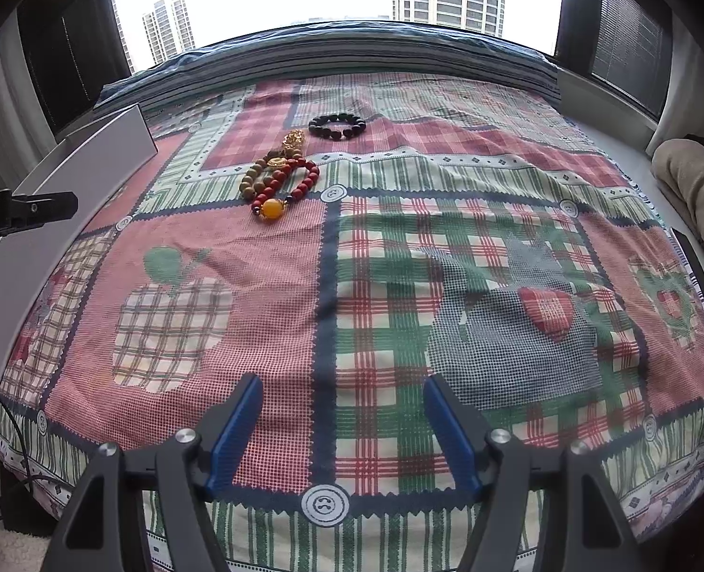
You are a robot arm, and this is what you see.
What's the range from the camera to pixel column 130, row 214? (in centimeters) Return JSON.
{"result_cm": 26.8}
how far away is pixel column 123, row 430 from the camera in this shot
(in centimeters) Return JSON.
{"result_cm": 12.5}
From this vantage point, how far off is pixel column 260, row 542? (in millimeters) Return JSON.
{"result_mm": 100}
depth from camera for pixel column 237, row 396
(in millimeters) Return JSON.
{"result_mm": 92}
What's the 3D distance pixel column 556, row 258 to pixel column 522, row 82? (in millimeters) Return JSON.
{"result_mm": 551}
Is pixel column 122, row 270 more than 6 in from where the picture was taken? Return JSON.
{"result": true}
